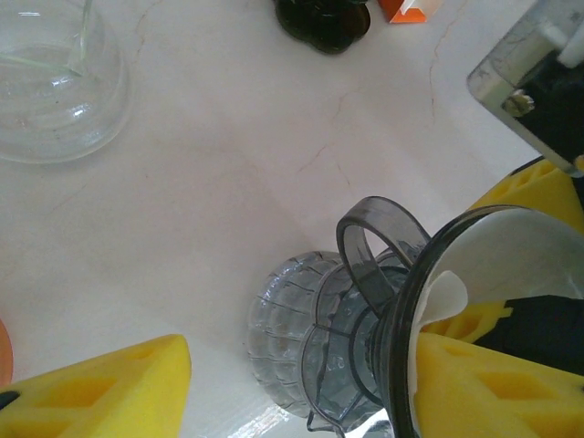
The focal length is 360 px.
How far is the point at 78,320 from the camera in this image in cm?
21.2

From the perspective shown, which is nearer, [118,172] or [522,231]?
[522,231]

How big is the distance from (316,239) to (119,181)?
14.5 centimetres

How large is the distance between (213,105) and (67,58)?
99mm

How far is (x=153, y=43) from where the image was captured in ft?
0.86

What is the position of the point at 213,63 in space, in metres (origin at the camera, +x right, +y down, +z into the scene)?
(-0.062, -0.121, 0.278)

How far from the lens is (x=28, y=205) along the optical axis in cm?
21.4

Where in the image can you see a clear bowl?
(54, 87)

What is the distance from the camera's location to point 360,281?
143 millimetres

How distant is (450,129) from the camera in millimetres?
359

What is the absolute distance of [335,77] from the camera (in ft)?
1.05

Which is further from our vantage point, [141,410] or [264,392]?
[264,392]

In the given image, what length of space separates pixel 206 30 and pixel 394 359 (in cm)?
28.2

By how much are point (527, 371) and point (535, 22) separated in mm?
71

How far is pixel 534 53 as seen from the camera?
77mm

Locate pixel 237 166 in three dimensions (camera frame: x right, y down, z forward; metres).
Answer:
(-0.041, -0.039, 0.268)

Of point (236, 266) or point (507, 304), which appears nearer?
point (507, 304)

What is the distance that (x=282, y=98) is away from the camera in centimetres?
29.5
